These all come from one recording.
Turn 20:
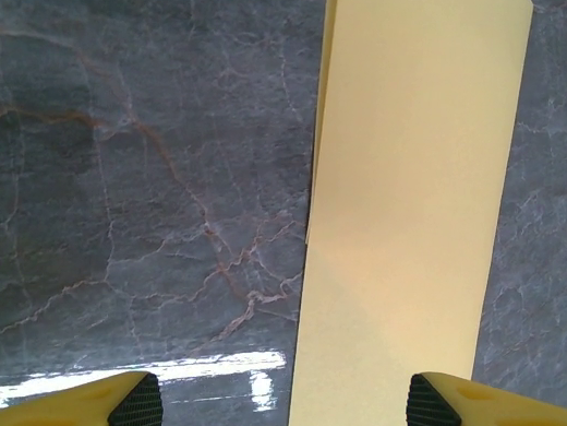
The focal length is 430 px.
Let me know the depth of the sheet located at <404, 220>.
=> 166 millimeters
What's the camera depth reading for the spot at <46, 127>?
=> 102 millimeters
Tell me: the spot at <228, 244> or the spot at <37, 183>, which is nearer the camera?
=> the spot at <37, 183>
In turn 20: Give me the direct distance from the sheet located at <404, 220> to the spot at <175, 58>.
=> 101 millimeters
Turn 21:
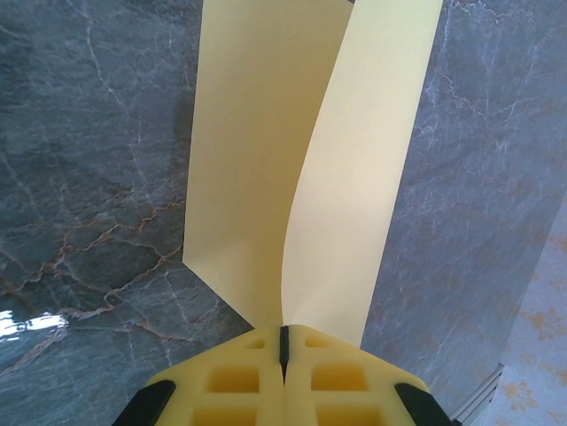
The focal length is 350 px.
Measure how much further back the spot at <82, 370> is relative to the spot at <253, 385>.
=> 31 millimeters
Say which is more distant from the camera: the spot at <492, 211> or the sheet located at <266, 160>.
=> the spot at <492, 211>
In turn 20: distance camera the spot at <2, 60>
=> 96 millimeters
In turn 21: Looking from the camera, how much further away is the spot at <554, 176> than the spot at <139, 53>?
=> 351 millimeters
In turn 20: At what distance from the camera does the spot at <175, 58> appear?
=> 114 millimeters
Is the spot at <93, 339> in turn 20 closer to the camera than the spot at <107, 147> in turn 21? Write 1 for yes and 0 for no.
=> 0
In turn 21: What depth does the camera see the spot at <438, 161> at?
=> 212 millimeters
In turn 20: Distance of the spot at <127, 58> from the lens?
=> 109 millimeters
